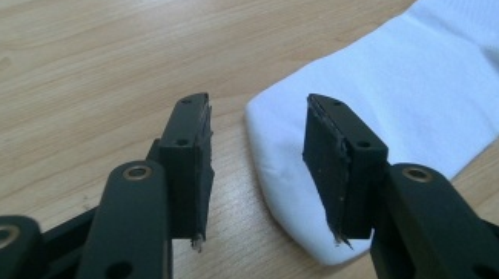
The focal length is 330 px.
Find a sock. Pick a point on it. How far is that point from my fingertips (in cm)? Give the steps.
Where the fingertips would meet: pixel (251, 116), depth ≈ 10.8 cm
Sock: pixel (452, 72), depth ≈ 17.0 cm
Ahead = object depth − fingertip depth = 17.0 − 10.8 = 6.2 cm
Right of the fingertips ≈ 10.6 cm
Down from the fingertips ≈ -2.5 cm
Total distance = √(ahead² + right² + down²) = √(6.2² + 10.6² + (-2.5)²) = 12.5 cm
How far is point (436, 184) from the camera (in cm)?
7.1
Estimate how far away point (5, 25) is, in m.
0.179
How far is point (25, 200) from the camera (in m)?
0.137
